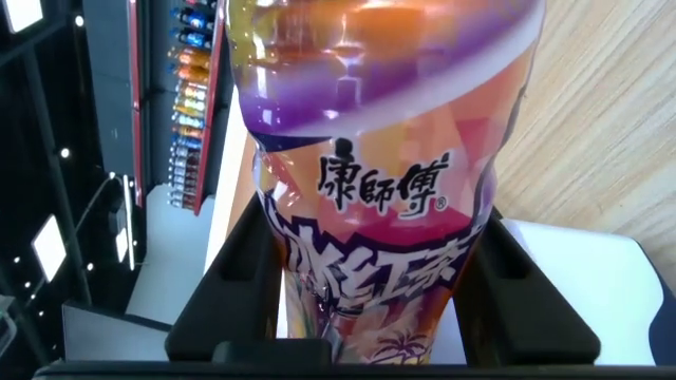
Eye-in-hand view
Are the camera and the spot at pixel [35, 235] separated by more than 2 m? yes
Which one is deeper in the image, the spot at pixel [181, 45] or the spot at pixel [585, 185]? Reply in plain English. The spot at pixel [181, 45], by depth.
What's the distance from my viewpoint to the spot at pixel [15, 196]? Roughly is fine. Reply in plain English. Around 2.8 m.
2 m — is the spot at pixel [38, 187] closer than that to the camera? no
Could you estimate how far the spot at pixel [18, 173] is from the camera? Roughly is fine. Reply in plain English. I'd estimate 2.8 m.
